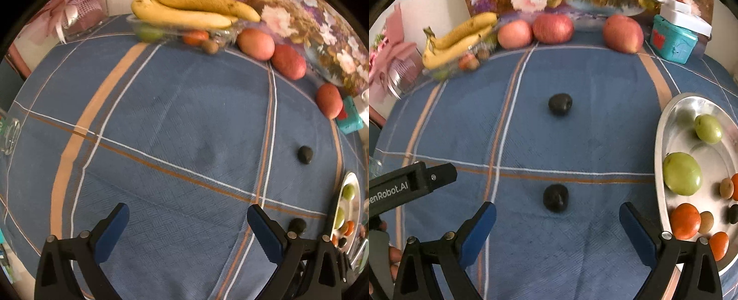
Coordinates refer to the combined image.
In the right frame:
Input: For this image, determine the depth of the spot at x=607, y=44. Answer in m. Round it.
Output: roughly 0.21 m
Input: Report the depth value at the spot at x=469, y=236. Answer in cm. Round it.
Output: roughly 6 cm
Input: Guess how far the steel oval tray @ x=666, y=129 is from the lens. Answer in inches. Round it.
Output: roughly 5 in
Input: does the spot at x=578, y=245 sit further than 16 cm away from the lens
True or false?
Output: false
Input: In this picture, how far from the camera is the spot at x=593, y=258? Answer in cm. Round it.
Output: roughly 11 cm
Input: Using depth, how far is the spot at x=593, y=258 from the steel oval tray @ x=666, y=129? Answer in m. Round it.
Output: roughly 0.14 m
